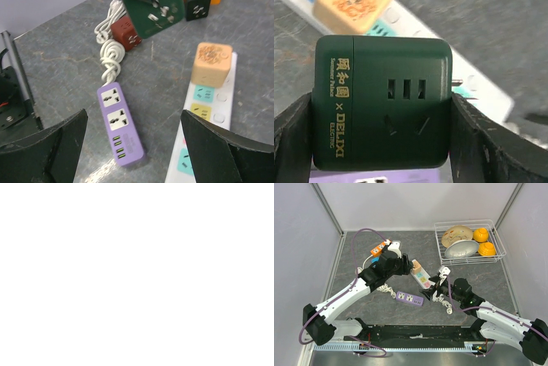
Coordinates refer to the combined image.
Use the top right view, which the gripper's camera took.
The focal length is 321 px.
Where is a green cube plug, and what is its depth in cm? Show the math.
Location: (382, 101)
Opposite edges: (311, 102), (450, 105)
Span in pixels = sqrt((450 - 311)**2 + (105 - 102)**2) = 139 px
Physical span ~ 5.8 cm
Distance = focal length * physical span / span in pixels = 321 * 5.8 / 139 = 13.4 cm
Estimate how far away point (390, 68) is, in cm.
13.2
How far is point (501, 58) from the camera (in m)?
0.433
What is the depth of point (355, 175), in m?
0.320
